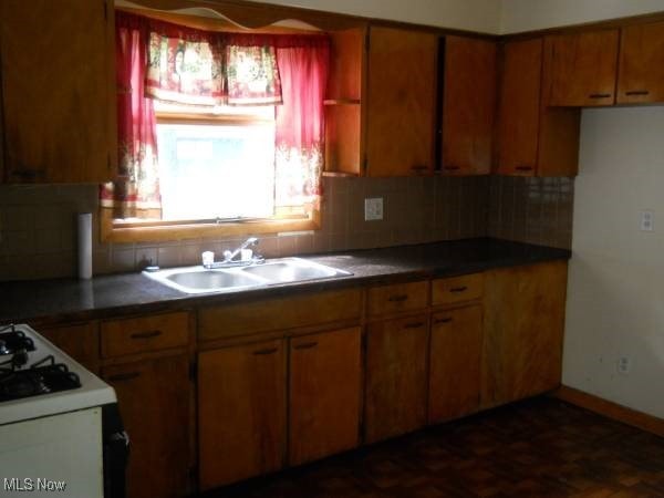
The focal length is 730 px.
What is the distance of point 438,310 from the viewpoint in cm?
357

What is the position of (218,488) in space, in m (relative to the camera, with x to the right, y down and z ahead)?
(-0.47, 0.99, 3.01)

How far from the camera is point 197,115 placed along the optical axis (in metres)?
3.42

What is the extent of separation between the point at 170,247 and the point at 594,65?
2266 millimetres

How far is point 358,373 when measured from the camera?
332cm

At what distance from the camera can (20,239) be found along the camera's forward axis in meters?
3.00

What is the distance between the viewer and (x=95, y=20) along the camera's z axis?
2.72 m

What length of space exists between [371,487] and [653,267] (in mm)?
1845

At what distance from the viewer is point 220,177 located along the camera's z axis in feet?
11.7

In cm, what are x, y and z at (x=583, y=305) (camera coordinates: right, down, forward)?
(141, 32, 409)

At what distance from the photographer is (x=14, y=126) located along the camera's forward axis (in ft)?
8.57

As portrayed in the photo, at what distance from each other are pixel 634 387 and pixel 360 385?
1571 mm

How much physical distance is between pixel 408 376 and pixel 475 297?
0.55 m

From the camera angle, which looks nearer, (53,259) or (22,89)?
(22,89)

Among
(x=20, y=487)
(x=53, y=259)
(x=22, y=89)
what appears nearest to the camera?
(x=20, y=487)

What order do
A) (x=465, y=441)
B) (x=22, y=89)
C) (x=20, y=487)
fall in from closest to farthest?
(x=20, y=487) → (x=22, y=89) → (x=465, y=441)

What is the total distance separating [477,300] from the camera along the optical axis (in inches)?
146

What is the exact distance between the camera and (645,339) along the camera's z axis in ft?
12.5

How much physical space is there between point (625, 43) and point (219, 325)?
2.35 metres

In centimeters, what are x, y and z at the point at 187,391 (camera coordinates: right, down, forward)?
(-56, 55, 283)

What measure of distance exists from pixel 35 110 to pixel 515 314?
256 centimetres

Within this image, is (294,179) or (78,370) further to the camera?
(294,179)

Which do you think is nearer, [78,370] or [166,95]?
[78,370]
